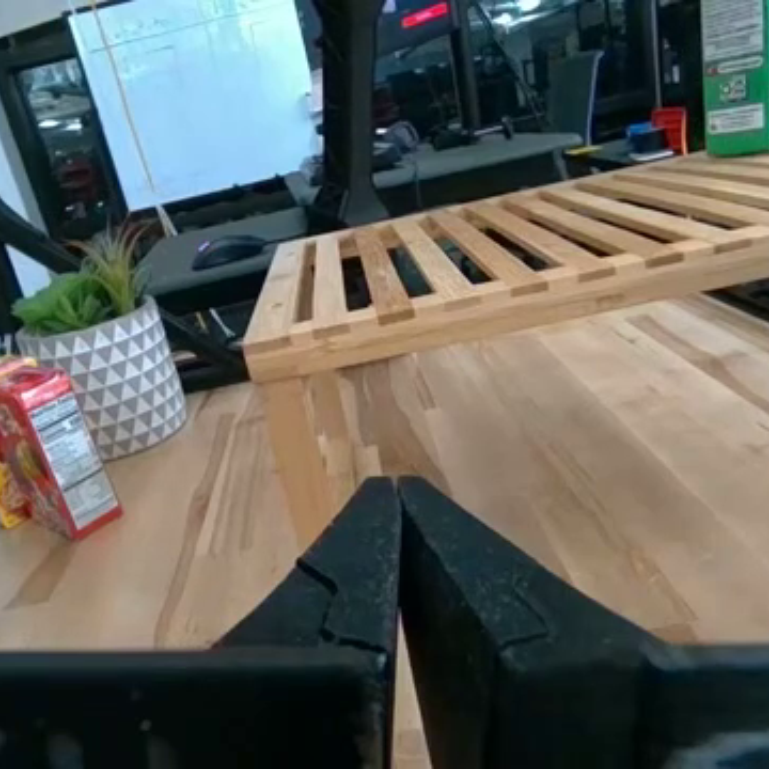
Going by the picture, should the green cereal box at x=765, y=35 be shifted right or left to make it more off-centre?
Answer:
right
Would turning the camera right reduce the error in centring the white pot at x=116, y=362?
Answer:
no
